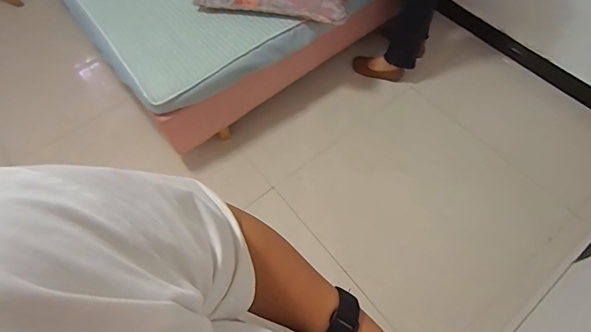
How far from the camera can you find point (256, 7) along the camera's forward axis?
140.4 cm

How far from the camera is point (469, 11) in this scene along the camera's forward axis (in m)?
2.024

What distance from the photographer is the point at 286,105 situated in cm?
171.7

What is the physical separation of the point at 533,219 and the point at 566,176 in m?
0.242

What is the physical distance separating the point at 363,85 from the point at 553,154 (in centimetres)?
88.9

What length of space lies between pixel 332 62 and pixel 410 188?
0.694m

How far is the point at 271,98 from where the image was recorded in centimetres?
168.9

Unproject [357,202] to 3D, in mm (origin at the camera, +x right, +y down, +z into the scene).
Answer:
(259, 149, 1617)

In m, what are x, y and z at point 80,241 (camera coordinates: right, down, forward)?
(-0.076, 0.026, 0.138)

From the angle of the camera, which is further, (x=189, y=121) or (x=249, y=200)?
(x=249, y=200)

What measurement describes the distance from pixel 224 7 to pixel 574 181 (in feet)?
5.173

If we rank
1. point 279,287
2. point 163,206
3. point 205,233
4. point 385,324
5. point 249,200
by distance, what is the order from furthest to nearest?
point 249,200, point 385,324, point 279,287, point 205,233, point 163,206

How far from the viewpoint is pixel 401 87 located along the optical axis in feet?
5.808

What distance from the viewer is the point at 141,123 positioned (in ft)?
5.325

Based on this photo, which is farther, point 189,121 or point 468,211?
point 468,211

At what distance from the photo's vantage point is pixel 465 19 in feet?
6.803

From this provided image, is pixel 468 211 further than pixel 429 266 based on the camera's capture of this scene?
Yes

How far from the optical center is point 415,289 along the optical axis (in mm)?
1385

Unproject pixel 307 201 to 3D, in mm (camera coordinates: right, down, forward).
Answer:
(45, 138, 1550)

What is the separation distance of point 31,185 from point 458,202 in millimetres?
1776

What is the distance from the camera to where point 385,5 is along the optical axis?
1.679 metres

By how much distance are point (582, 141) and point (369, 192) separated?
38.85 inches

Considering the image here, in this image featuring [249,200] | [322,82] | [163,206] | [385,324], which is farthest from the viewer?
[322,82]
